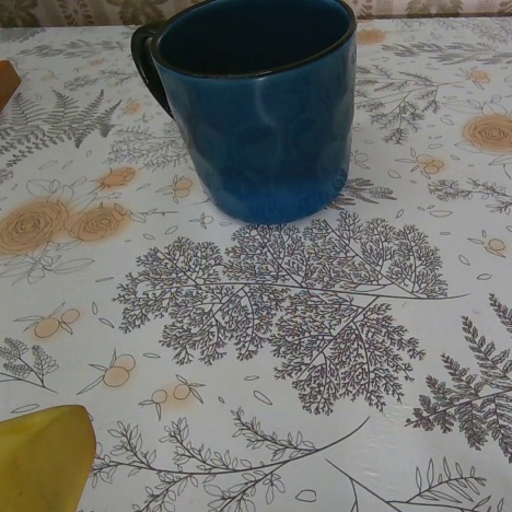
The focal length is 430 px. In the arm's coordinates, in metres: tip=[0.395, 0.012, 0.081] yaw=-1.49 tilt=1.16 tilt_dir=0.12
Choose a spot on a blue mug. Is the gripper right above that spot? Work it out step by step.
Blue mug: pixel (259, 115)
Spot straight below the gripper: (320, 498)
Offset right in the image ≈ -0.015 m
Offset up in the image ≈ 0.121 m
Image right, in the arm's axes = (cos(yaw), sin(yaw)) = (cos(-1.49), sin(-1.49)) = (0.081, -0.997)
Image up, in the arm's axes = (-sin(yaw), cos(yaw)) = (0.997, 0.081)
Move = offset right × image right + offset up × image up = -0.015 × (0.081, -0.997) + 0.121 × (0.997, 0.081) = (0.119, 0.025) m
New position = tip + move = (0.395, 0.012) + (0.119, 0.025) = (0.514, 0.037) m
Length of the move = √(0.119² + 0.025²) = 0.122 m
Lined up (within 0.02 m)? 0.122 ≥ 0.02, so no
